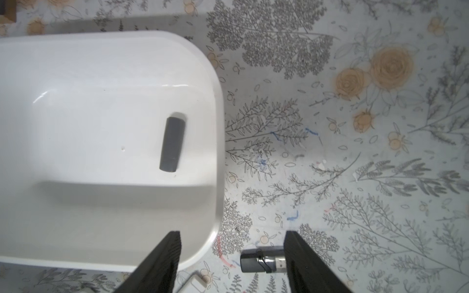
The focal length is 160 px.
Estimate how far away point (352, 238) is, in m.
0.175
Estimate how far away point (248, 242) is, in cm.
18.4
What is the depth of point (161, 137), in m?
0.180
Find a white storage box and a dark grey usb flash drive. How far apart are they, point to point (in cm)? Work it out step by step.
White storage box: at (101, 83), depth ≈ 18.3 cm
Dark grey usb flash drive: at (171, 144), depth ≈ 17.4 cm
Offset in the image plane ≈ 10.3 cm
Depth offset = 18.3 - 17.4 = 0.9 cm
Distance = √(offset in the image plane² + depth offset²) = √(10.3² + 0.9²) = 10.3 cm
